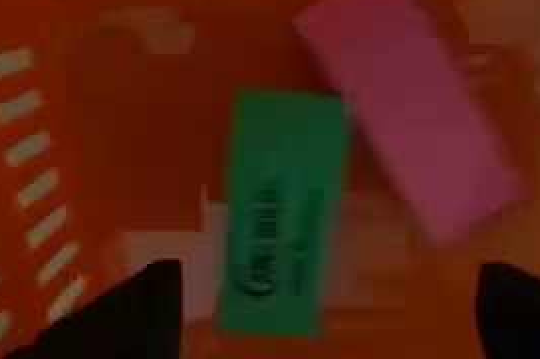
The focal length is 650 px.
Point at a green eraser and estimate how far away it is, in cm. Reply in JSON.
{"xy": [287, 124], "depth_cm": 11.4}
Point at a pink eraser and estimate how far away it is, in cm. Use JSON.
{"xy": [367, 31], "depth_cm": 11.1}
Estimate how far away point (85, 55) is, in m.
0.118
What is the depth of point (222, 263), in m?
0.124
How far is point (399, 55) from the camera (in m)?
0.112
